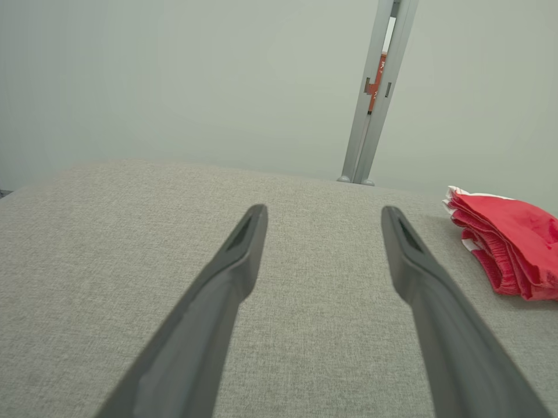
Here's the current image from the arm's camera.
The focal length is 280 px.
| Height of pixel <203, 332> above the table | 14.2 centimetres |
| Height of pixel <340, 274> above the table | 0.0 centimetres |
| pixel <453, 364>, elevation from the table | 14.7 centimetres |
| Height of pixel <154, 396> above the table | 14.2 centimetres |
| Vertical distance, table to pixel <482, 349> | 15.0 centimetres |
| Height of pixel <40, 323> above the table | 0.0 centimetres |
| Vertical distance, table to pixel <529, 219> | 4.4 centimetres |
